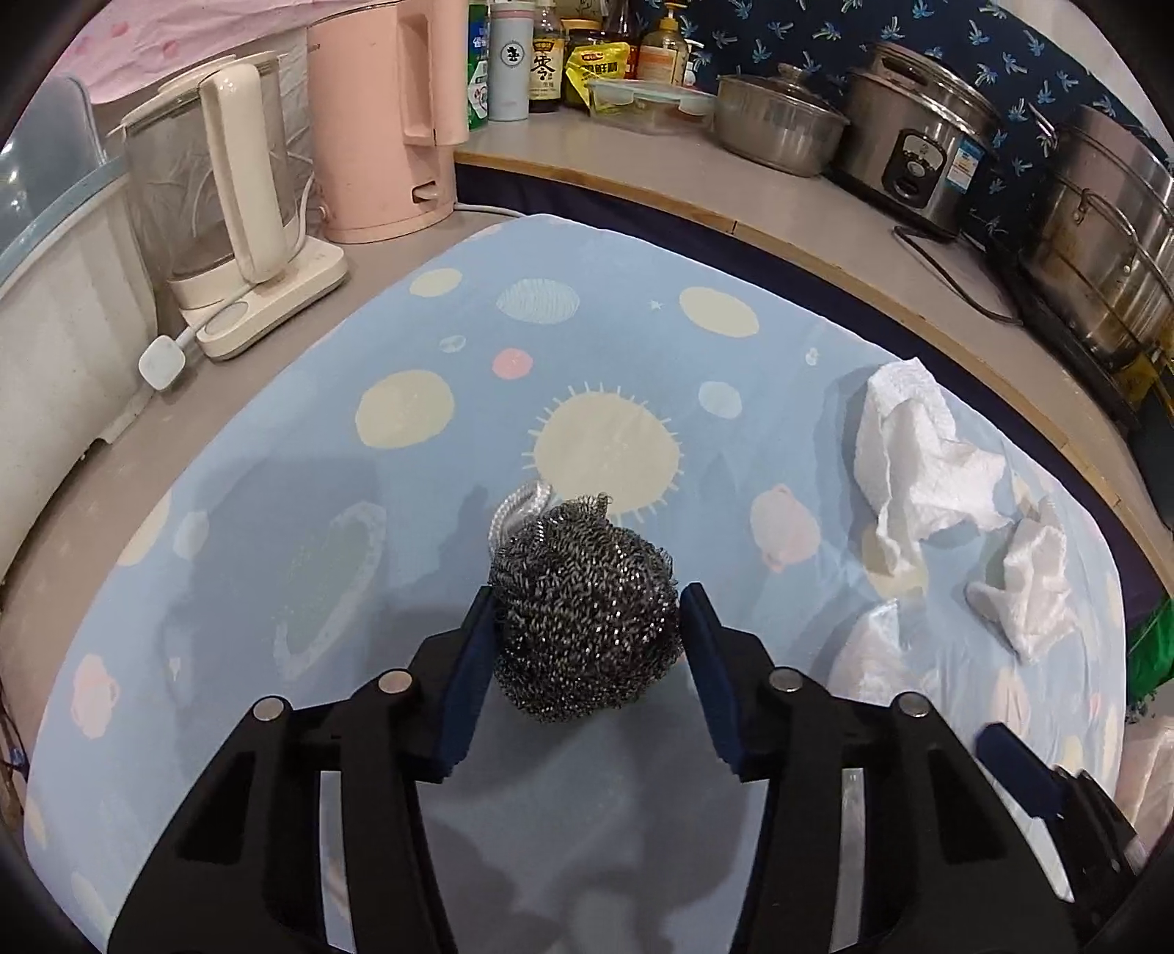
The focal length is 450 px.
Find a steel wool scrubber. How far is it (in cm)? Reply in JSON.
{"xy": [584, 624], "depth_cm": 10.0}
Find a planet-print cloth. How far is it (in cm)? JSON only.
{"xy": [331, 514], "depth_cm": 15.8}
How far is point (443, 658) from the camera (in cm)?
8.4
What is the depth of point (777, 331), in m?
0.259
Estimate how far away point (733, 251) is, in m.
0.317
